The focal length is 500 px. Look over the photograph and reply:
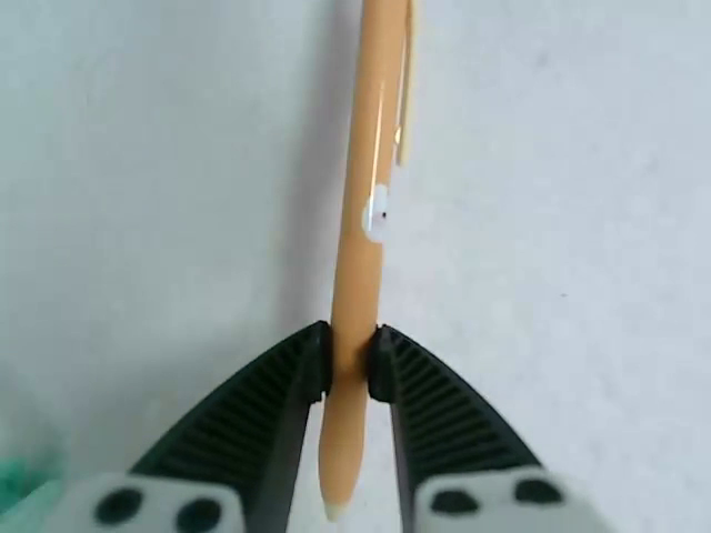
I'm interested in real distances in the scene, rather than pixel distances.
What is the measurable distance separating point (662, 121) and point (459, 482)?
0.122 meters

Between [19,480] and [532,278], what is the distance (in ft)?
0.593

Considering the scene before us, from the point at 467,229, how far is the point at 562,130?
3.9 cm

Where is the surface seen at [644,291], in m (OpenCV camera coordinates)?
(0.084, 0.007, 0.152)

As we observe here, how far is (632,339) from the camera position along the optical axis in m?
0.154

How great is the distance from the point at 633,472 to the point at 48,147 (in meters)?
0.209

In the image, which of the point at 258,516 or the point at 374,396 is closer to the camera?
the point at 258,516

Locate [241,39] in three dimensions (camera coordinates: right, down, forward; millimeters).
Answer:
(-36, -66, 147)

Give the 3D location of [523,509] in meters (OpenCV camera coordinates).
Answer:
(0.023, 0.036, 0.074)

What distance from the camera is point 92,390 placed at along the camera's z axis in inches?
6.42

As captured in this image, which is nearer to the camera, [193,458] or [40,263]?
[193,458]

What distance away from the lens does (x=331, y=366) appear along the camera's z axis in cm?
13.4

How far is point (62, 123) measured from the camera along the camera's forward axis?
153 millimetres

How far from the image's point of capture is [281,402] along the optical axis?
4.05 inches

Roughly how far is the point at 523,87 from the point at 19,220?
15.9 cm

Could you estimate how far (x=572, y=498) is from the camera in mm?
76

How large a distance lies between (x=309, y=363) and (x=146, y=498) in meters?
0.049

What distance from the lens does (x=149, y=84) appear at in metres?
0.150

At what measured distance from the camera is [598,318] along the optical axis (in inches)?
6.04

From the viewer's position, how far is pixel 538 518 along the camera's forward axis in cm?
7.3

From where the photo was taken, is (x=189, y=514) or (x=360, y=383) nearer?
(x=189, y=514)
